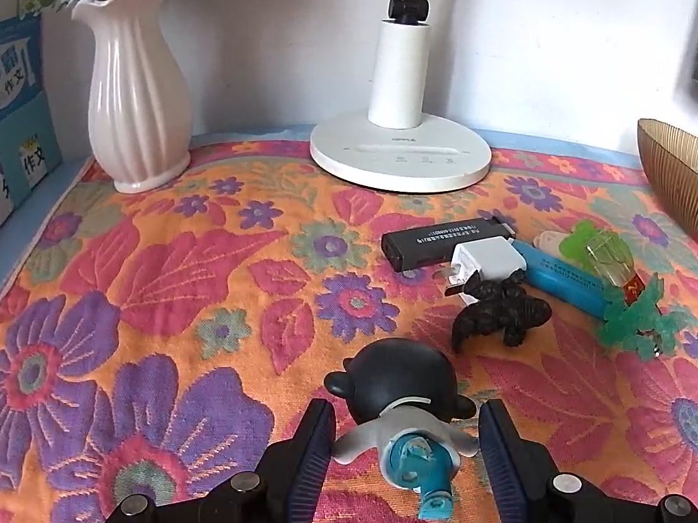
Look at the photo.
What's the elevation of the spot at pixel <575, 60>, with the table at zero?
About 0.104 m.

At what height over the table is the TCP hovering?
About 0.018 m.

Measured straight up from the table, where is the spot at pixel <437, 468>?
About 0.037 m.

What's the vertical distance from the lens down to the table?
About 0.136 m.

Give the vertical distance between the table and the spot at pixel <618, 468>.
About 0.000 m.

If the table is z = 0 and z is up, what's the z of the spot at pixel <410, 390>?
About 0.045 m.

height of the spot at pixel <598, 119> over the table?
About 0.032 m.

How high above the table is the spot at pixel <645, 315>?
About 0.026 m.

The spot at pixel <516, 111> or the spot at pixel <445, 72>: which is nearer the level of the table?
The spot at pixel <516, 111>.

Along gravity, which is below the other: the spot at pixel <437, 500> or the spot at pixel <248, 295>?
The spot at pixel <248, 295>.

